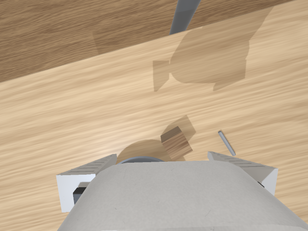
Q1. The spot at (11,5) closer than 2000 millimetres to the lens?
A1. Yep.

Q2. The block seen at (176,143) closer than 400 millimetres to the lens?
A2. Yep.

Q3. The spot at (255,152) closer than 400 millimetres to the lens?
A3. Yep.

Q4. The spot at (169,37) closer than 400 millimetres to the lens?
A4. Yep.

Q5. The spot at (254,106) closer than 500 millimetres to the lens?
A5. Yep.

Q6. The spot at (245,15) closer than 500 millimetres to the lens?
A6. Yep.

